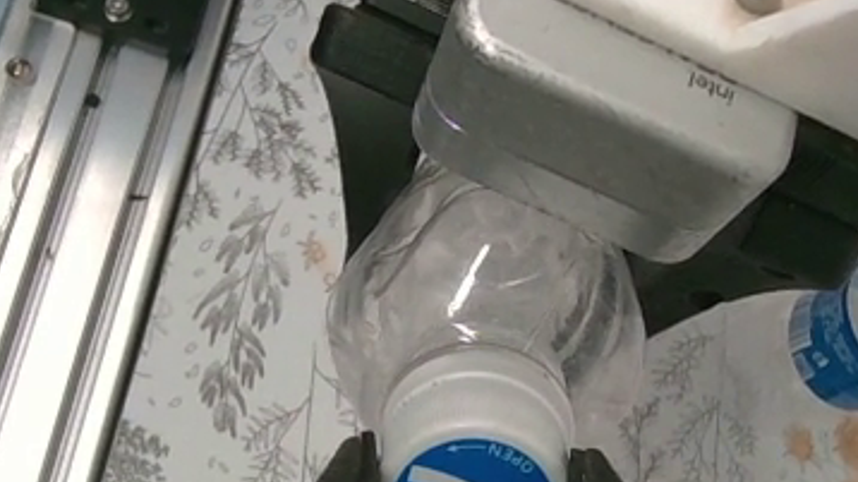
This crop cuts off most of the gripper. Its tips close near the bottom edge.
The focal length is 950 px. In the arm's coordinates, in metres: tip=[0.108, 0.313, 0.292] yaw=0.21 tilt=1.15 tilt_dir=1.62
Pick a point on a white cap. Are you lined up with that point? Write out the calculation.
White cap: at (475, 432)
Spot straight below the gripper: (482, 467)
Error right in the picture ~ -0.006 m
Error up in the picture ~ 0.003 m
Picture right, in the arm's axes = (cos(yaw), sin(yaw)) = (cos(0.21), sin(0.21)) = (0.978, 0.208)
Picture up, in the arm's axes = (-sin(yaw), cos(yaw)) = (-0.208, 0.978)
Move = error right * picture right + error up * picture up = -0.006 * (0.978, 0.208) + 0.003 * (-0.208, 0.978) = (-0.006, 0.002) m
New position = tip + move = (0.108, 0.313) + (-0.006, 0.002) = (0.102, 0.315) m
Length of the move = sqrt((-0.006)**2 + 0.002**2) = 0.006 m
Lined up (within 0.02 m)? 0.006 < 0.02, so yes
